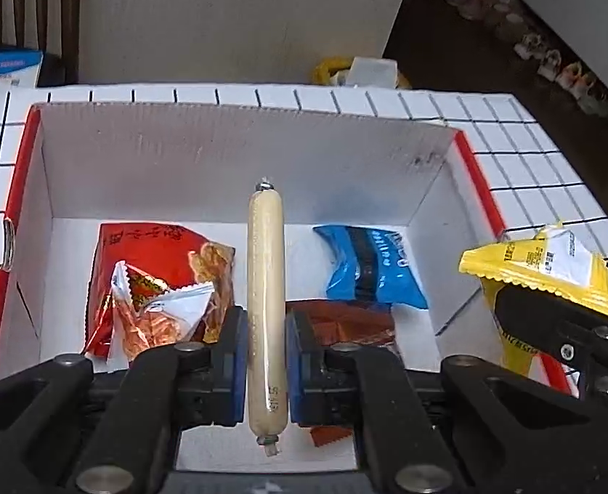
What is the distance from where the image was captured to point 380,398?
8.5 cm

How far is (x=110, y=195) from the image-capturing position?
1.145 feet

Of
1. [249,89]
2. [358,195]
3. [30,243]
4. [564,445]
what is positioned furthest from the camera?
[249,89]

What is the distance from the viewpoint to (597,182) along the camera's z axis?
6.006 feet

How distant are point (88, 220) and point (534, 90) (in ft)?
7.17

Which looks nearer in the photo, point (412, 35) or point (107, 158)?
point (107, 158)

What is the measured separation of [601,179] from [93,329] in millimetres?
2026

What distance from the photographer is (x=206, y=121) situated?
31.6 cm

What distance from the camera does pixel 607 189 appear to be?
1.82 meters

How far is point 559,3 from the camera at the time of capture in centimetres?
207.2

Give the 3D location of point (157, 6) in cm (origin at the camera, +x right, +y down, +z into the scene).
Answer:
(-31.3, -51.5, 106.2)

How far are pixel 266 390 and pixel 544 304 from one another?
85 mm

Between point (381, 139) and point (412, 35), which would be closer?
point (381, 139)

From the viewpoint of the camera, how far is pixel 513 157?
1.737 ft

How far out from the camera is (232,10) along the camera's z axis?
1.13 m

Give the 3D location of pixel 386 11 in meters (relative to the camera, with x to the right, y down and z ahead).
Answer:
(0.217, -0.588, 1.271)

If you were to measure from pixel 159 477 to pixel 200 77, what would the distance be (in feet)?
4.27

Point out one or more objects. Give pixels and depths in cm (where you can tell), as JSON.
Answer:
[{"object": "box", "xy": [38, 169]}, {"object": "sausage stick", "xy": [267, 285], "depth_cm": 15.0}]
